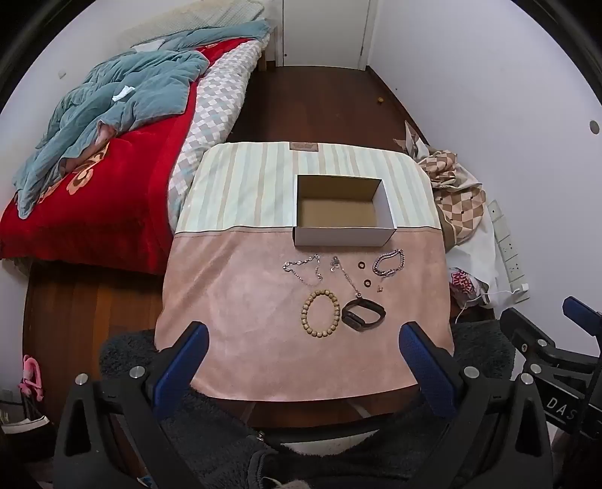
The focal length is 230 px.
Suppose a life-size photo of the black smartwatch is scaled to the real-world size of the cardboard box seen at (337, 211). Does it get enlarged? Yes
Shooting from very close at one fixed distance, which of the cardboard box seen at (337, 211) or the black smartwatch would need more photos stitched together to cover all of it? The cardboard box
